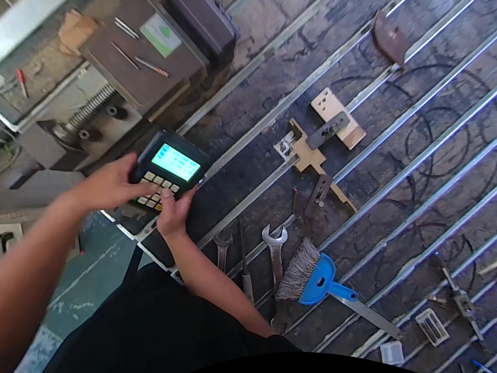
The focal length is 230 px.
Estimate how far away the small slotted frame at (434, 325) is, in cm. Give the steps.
Opposite edges: (422, 312), (442, 342)
Real size ~ 9.5 cm
Size in the image = sqrt((442 - 422)**2 + (342 - 312)**2) = 36 px
Distance = focal length * real size / size in the image = 230 * 9.5 / 36 = 60.7 cm
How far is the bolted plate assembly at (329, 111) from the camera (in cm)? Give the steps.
Opposite edges: (318, 94), (358, 142)
Real size ~ 13.3 cm
Size in the image = sqrt((358 - 318)**2 + (142 - 94)**2) = 62 px
Distance = focal length * real size / size in the image = 230 * 13.3 / 62 = 49.3 cm
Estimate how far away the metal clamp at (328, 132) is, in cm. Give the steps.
Opposite edges: (308, 145), (347, 115)
Real size ~ 10.1 cm
Size in the image = sqrt((347 - 308)**2 + (145 - 115)**2) = 49 px
Distance = focal length * real size / size in the image = 230 * 10.1 / 49 = 47.4 cm
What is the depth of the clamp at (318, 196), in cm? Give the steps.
Opposite edges: (326, 174), (310, 217)
Real size ~ 9.8 cm
Size in the image = sqrt((326 - 310)**2 + (217 - 174)**2) = 46 px
Distance = focal length * real size / size in the image = 230 * 9.8 / 46 = 49.0 cm
